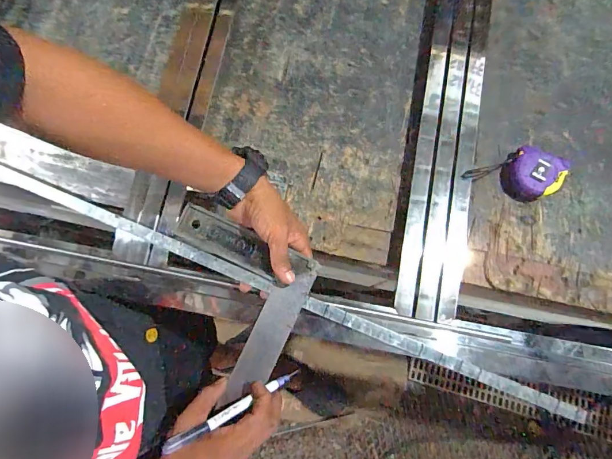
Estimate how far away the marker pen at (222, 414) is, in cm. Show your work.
Edge pixels: (160, 452), (295, 375)
True span across the view ≈ 17.0 cm
Span in the image = √((295 − 160)² + (452 − 375)²) = 155 px
Focal length ≈ 380 px
Distance from the camera = focal length × true span ÷ span in the image = 380 × 17.0 ÷ 155 = 41.7 cm
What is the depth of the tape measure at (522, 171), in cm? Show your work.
Edge pixels: (461, 177), (569, 169)
True span across the view ≈ 15.5 cm
Span in the image = √((569 − 461)² + (177 − 169)²) = 108 px
Distance from the camera = focal length × true span ÷ span in the image = 380 × 15.5 ÷ 108 = 54.5 cm
